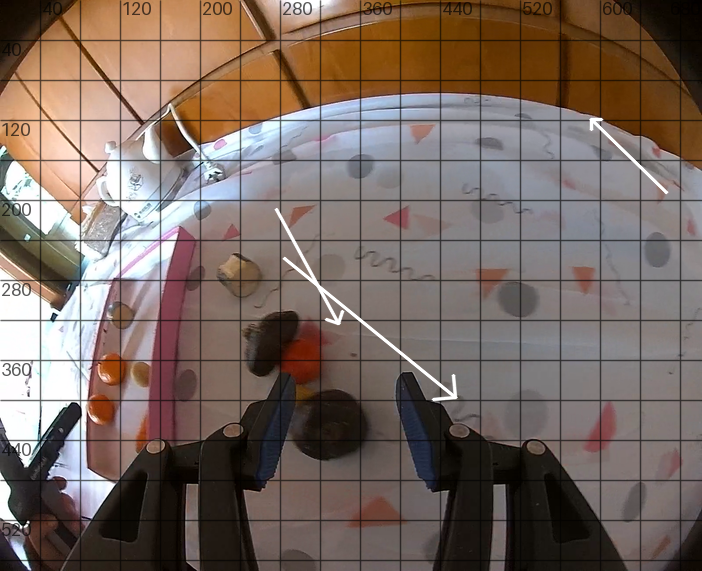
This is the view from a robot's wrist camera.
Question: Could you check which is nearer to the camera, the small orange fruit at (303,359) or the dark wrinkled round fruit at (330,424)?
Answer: dark wrinkled round fruit

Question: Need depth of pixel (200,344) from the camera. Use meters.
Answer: 0.229

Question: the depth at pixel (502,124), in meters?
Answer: 0.229

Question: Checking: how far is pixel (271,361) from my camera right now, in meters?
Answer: 0.173

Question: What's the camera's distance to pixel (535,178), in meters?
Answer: 0.186

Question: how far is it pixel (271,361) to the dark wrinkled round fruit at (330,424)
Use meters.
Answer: 0.059

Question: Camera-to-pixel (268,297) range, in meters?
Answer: 0.230

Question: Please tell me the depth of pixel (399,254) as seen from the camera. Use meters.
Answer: 0.211

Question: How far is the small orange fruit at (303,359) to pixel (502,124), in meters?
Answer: 0.340

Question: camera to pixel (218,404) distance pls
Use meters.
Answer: 0.196

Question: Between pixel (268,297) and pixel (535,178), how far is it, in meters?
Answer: 0.274

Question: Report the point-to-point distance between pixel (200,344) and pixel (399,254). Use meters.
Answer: 0.199

